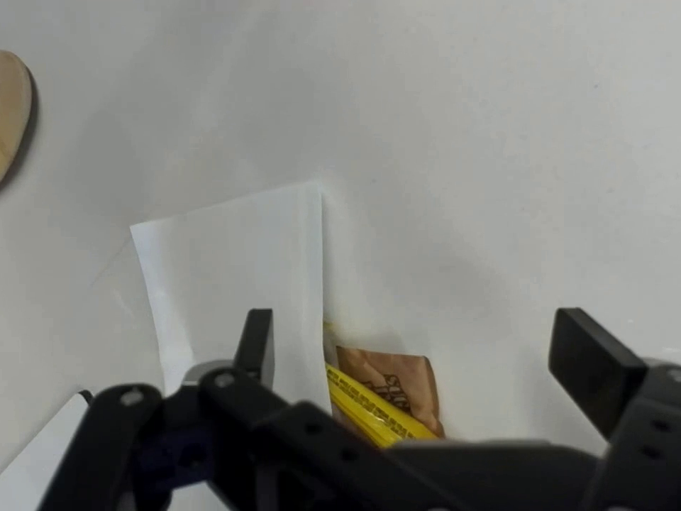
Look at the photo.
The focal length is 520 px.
Q: Okay, the spot at x=6, y=267 versus the yellow sauce packet @ x=373, y=411: which one's closer to the camera?
A. the yellow sauce packet @ x=373, y=411 B. the spot at x=6, y=267
A: A
Q: In this picture, how far from the camera is the spot at x=117, y=373?
A. 311 mm B. 161 mm
A: A
Q: Seen from the camera, which is farther off, the spot at x=319, y=370 or the spot at x=32, y=438?
A. the spot at x=32, y=438 B. the spot at x=319, y=370
A: A
Q: The spot at x=496, y=423 is how far from the yellow sauce packet @ x=373, y=411?
A. 179 mm B. 95 mm C. 51 mm
A: C
Q: how far away is the spot at x=132, y=189 from the camera in this shot
A. 289 mm B. 189 mm
A: A
Q: Quick one: depth of the spot at x=72, y=96?
A. 37 mm B. 74 mm C. 148 mm D. 298 mm
A: D
Q: What's the distance from my viewpoint to the spot at x=496, y=423?
A. 218 mm B. 146 mm C. 484 mm D. 325 mm
A: A
